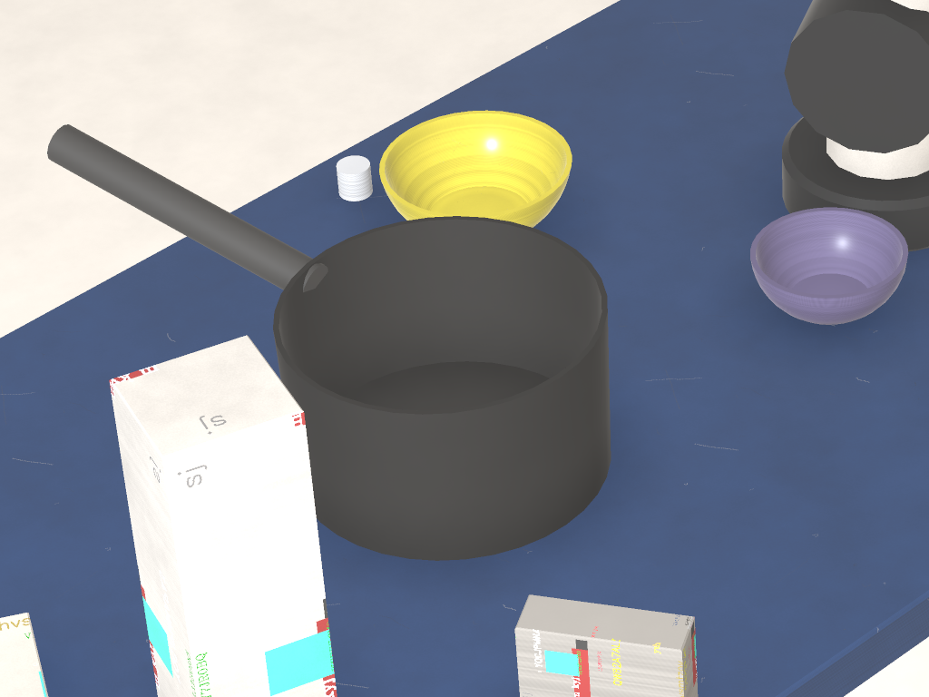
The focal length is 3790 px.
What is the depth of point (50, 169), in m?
3.349
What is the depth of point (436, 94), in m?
3.404
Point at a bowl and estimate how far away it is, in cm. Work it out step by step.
Pixel: (477, 168)
Endpoints: (380, 161), (569, 172)
Apparent span = √((569 − 380)² + (172 − 161)²) = 189 px
Actual span ≈ 10.6 cm
Distance = focal length × actual span ÷ apparent span = 3790 × 10.6 ÷ 189 = 212.6 cm
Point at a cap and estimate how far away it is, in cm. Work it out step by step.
Pixel: (354, 178)
Endpoints: (352, 156), (356, 200)
Apparent span = √((356 − 352)² + (200 − 156)²) = 44 px
Actual span ≈ 2.6 cm
Distance = focal length × actual span ÷ apparent span = 3790 × 2.6 ÷ 44 = 224.0 cm
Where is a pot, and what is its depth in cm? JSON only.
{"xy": [423, 352], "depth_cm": 202.9}
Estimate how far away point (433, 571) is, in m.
1.901
